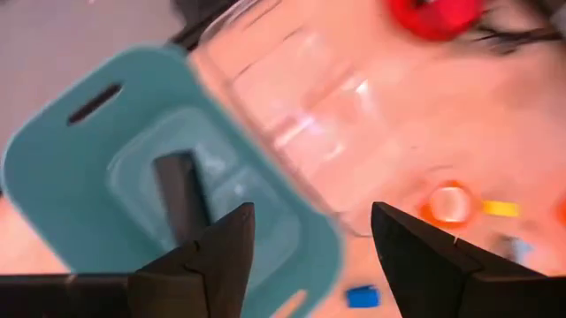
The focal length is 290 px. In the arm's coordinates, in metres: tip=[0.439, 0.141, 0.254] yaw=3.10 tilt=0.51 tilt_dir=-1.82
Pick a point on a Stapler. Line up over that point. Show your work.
Stapler: pixel (181, 192)
Where the gripper would land: (272, 207)
Offset right in the picture ≈ -0.097 m
Offset up in the picture ≈ 0.016 m
Picture right, in the arm's axes = (cos(yaw), sin(yaw)) = (cos(3.10), sin(3.10)) = (-0.999, 0.042)
Picture up, in the arm's axes = (-sin(yaw), cos(yaw)) = (-0.042, -0.999)
Move = offset right × picture right + offset up × picture up = -0.097 × (-0.999, 0.042) + 0.016 × (-0.042, -0.999) = (0.096, -0.020) m
New position = tip + move = (0.439, 0.141) + (0.096, -0.020) = (0.535, 0.121) m
Length of the move = √(0.096² + (-0.020)²) = 0.098 m
Lined up before moving (within 0.02 m)? 0.098 ≥ 0.02, so no
